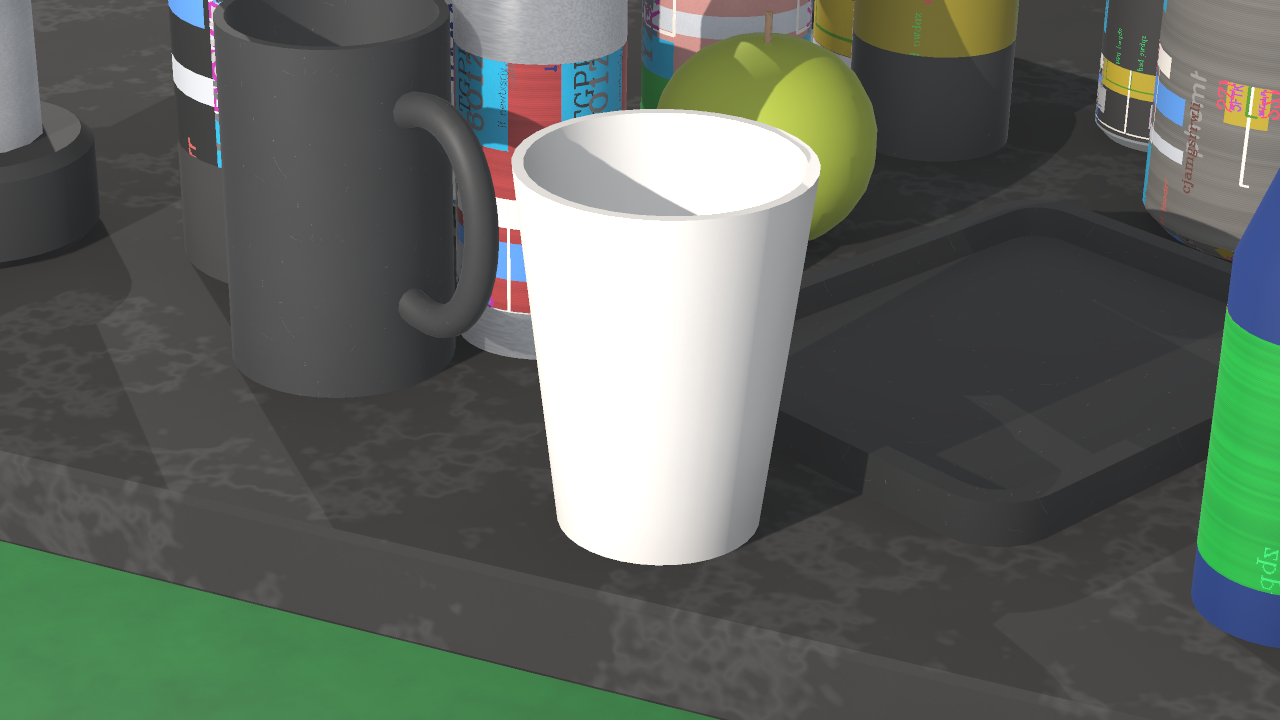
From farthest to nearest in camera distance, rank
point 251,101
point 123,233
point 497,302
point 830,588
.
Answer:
point 123,233
point 497,302
point 251,101
point 830,588

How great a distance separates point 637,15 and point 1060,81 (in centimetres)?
18.5

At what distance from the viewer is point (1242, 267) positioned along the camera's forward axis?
24.15 inches

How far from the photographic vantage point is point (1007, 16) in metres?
0.927

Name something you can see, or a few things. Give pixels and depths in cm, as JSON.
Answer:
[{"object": "cup", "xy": [662, 320], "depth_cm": 63.1}]

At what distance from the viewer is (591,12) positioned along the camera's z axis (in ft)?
2.427

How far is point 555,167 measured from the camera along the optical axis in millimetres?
674

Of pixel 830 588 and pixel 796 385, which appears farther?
pixel 796 385

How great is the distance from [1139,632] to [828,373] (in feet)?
0.514

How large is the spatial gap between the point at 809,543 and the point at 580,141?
0.123 meters

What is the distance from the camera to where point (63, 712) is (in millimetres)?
1810

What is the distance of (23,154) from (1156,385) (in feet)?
1.210

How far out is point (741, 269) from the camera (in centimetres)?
62.9

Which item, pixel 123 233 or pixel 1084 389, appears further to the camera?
pixel 123 233

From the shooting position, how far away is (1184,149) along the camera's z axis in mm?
853

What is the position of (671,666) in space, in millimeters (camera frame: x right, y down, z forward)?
(8, 78, 657)

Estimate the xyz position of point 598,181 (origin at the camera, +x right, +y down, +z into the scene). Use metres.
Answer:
(-0.011, -0.048, 0.685)

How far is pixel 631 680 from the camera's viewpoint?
664 mm
